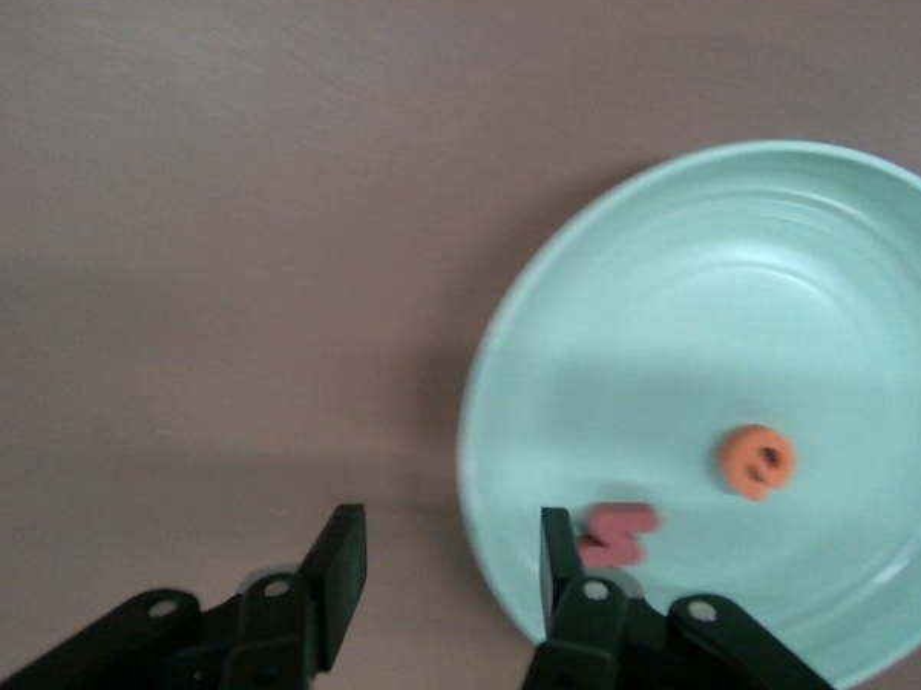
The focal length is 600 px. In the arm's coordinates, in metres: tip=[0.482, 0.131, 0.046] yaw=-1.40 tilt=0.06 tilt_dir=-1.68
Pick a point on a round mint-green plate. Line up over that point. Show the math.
Round mint-green plate: at (785, 284)
Going straight down, the gripper lands at: (454, 469)
Offset right in the picture ≈ 0.117 m
Offset up in the picture ≈ 0.066 m
Picture right, in the arm's axes = (cos(yaw), sin(yaw)) = (cos(-1.40), sin(-1.40)) = (0.170, -0.985)
Picture up, in the arm's axes = (-sin(yaw), cos(yaw)) = (0.985, 0.170)
Move = offset right × picture right + offset up × picture up = 0.117 × (0.170, -0.985) + 0.066 × (0.985, 0.170) = (0.085, -0.104) m
Target = tip + move = (0.482, 0.131) + (0.085, -0.104) = (0.567, 0.027) m
Distance to move = √(0.085² + (-0.104)²) = 0.134 m
Lined up before moving (within 0.02 m)? 0.134 ≥ 0.02, so no
